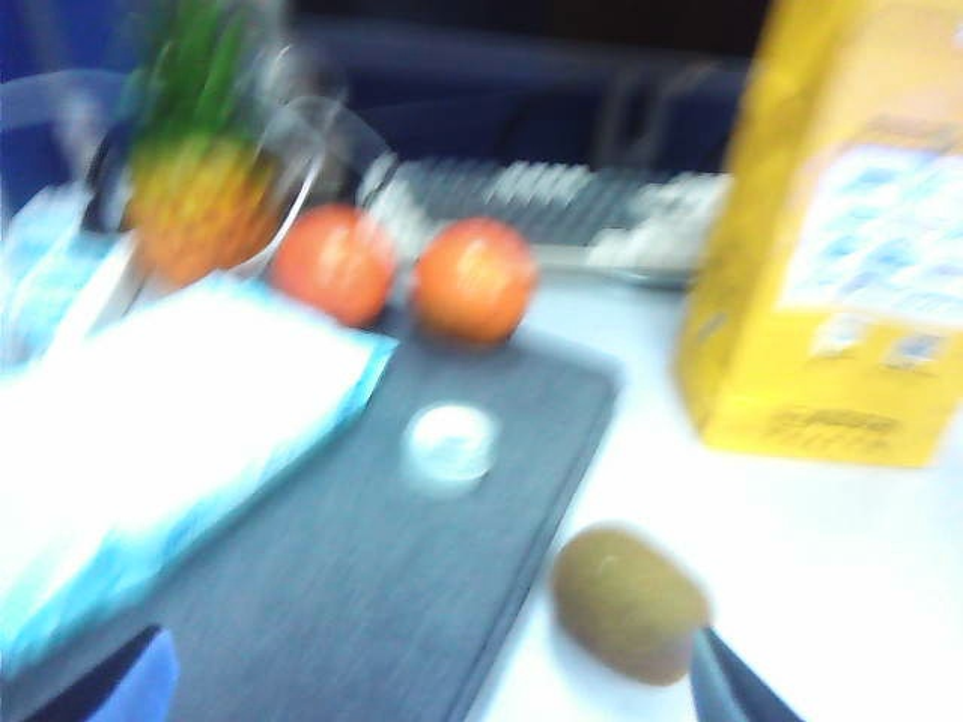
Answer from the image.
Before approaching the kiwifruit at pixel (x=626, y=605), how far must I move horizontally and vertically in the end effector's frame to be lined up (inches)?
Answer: It's 2.4 inches right and 5.3 inches down.
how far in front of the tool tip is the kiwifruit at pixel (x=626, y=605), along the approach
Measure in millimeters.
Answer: 125 millimeters.
